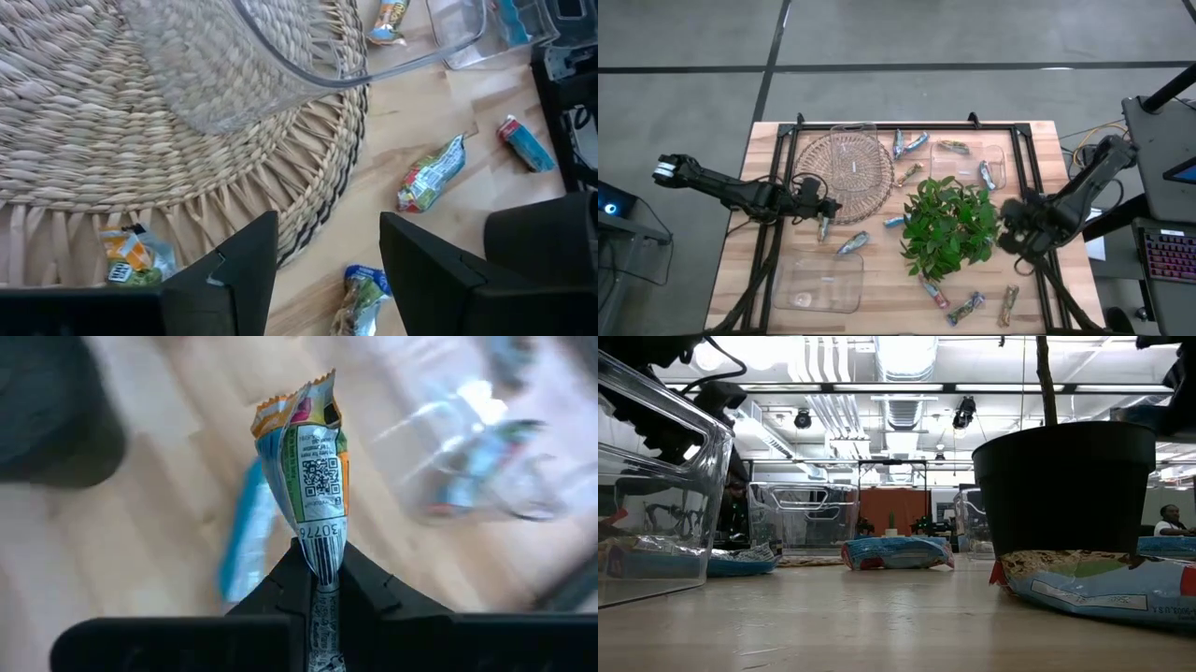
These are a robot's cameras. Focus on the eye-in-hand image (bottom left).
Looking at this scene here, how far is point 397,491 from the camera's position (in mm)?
275

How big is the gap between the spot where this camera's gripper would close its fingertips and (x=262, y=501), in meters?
0.131

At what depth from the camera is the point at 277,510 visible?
0.843ft

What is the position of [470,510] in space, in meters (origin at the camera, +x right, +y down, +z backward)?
(0.160, 0.008, -0.279)

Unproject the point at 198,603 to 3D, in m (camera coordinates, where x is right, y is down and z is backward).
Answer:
(-0.077, 0.080, -0.236)

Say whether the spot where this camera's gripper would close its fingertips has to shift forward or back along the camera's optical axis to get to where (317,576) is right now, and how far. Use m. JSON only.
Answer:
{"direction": "back", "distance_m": 0.025}

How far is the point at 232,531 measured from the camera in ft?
0.759

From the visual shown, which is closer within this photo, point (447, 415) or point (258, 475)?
point (258, 475)

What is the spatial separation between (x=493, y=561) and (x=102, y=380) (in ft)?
1.253

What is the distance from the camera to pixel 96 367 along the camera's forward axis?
26.7cm

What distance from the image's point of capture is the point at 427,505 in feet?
0.902

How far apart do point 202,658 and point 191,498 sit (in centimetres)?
23.0

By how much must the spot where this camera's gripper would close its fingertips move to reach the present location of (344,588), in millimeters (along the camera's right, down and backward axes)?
(2, 4, 29)

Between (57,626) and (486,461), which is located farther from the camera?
(486,461)

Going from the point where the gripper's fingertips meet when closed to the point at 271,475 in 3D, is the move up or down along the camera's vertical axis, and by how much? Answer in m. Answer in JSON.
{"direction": "up", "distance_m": 0.026}

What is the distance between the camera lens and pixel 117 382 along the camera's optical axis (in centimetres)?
26.8

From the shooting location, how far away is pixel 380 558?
0.851 ft

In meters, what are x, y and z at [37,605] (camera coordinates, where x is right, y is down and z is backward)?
(-0.191, 0.077, -0.223)

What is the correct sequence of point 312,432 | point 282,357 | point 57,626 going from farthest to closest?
1. point 282,357
2. point 57,626
3. point 312,432

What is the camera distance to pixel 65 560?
0.232 metres

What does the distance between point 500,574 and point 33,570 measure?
1.249 feet

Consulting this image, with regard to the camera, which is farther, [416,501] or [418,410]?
[418,410]

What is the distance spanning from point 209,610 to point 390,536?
16.1 cm

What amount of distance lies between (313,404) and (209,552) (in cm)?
18.7

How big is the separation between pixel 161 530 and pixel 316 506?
0.198 metres

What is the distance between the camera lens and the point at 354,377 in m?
0.298

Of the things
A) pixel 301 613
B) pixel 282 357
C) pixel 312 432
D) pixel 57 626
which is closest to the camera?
pixel 301 613
